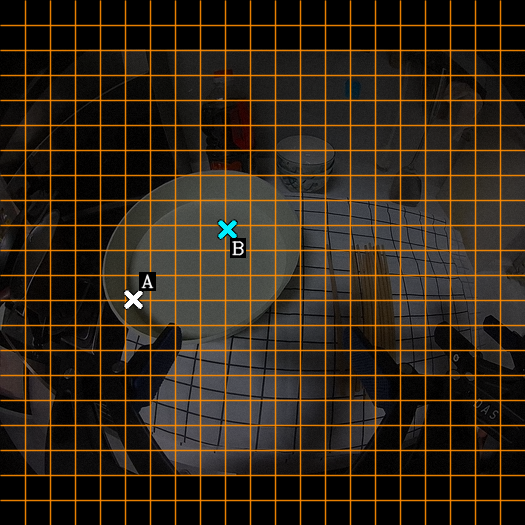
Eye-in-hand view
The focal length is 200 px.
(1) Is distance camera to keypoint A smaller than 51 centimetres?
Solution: yes
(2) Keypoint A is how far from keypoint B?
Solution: ~18.9 centimetres
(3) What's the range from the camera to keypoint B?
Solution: ~32.1 centimetres
